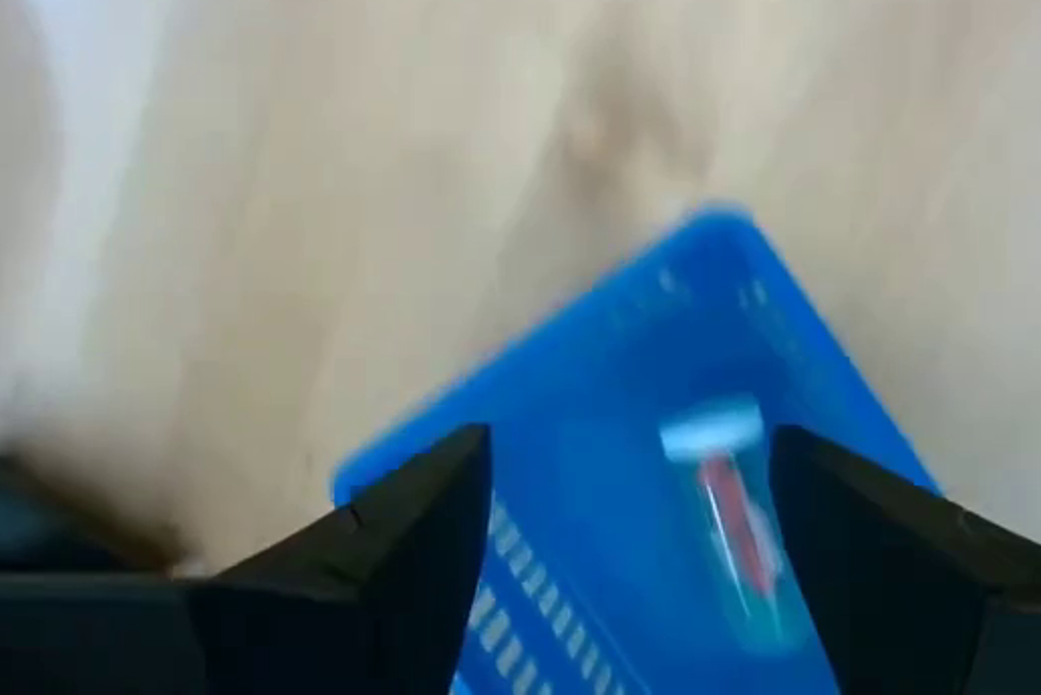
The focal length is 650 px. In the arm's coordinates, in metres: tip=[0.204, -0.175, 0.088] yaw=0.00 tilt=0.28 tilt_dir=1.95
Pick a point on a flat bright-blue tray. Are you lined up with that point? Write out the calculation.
Flat bright-blue tray: pixel (701, 393)
Where the gripper would land: (633, 374)
Error right in the picture ≈ 0.021 m
Error up in the picture ≈ -0.006 m
Picture right, in the arm's axes = (cos(yaw), sin(yaw)) = (cos(0.00), sin(0.00)) = (1.000, 0.000)
Picture up, in the arm's axes = (-sin(yaw), cos(yaw)) = (0.000, 1.000)
Move = error right × picture right + error up × picture up = 0.021 × (1.000, 0.000) + (-0.006) × (0.000, 1.000) = (0.021, -0.006) m
Goal = tip + move = (0.204, -0.175) + (0.021, -0.006) = (0.225, -0.181) m
Distance to move = √(0.021² + (-0.006)²) = 0.022 m
Lined up (within 0.02 m)? 0.022 ≥ 0.02, so no
